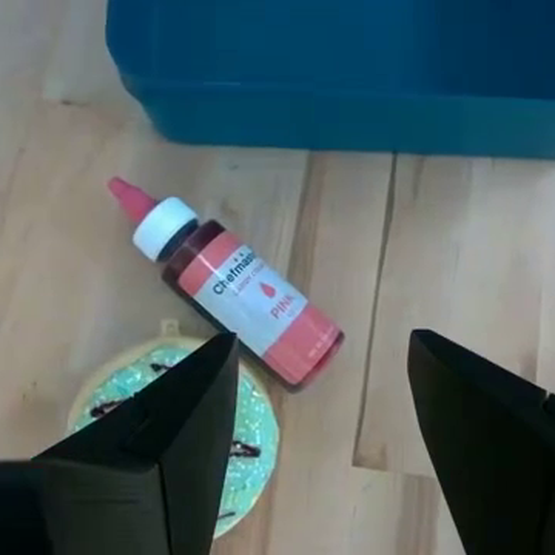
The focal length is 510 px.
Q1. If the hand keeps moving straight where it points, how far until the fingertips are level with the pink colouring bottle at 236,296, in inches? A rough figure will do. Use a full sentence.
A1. The axial distance from the jaws to the pink colouring bottle at 236,296 is 3 in.

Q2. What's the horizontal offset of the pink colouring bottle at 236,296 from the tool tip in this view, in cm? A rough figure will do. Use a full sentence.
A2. Taken left-right from the claw, the pink colouring bottle at 236,296 is located 3 cm to the left.

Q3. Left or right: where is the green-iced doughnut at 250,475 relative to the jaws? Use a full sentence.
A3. Compared with the jaws, the green-iced doughnut at 250,475 is off to the left.

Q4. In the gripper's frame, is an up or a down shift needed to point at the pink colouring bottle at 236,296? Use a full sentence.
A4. In the tool frame, pointing straight at the pink colouring bottle at 236,296 requires the gripper to move down.

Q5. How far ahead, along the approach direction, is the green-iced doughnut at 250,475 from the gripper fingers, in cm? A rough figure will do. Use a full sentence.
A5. The green-iced doughnut at 250,475 lies ahead of the gripper tips, along the gripper axis, by 6 cm.

